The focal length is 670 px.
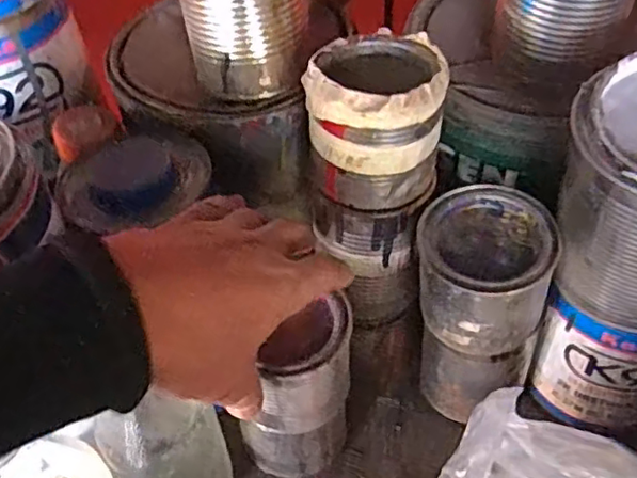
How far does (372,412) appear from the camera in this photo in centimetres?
48.2

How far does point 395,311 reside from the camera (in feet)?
1.491

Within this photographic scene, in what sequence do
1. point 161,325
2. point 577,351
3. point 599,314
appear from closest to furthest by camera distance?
point 161,325, point 599,314, point 577,351

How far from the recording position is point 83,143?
390 mm

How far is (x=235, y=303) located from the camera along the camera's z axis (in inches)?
10.72

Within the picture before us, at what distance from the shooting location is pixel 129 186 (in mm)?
356

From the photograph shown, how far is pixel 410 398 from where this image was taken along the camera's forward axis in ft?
1.592

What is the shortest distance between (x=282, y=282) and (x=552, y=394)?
25.5 cm

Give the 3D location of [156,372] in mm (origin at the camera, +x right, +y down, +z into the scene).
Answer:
(-59, 48, 242)

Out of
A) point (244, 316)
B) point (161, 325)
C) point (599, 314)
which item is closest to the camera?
point (161, 325)

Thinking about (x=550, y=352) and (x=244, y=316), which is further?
(x=550, y=352)

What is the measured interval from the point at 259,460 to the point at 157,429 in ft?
0.429

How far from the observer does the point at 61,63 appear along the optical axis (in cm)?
42.1

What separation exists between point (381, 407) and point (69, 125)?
28.4 centimetres

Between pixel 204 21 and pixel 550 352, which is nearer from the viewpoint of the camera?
pixel 204 21

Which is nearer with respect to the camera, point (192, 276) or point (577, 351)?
point (192, 276)

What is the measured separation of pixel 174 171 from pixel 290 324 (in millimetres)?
107

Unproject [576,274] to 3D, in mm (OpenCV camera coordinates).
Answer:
(139, 19, 362)

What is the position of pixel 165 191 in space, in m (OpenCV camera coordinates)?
(-0.082, -0.025, 0.359)

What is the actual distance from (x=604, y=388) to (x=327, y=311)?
0.610ft

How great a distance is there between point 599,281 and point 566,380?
109mm

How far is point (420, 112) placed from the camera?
33.7cm

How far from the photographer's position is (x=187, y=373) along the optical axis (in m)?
0.256
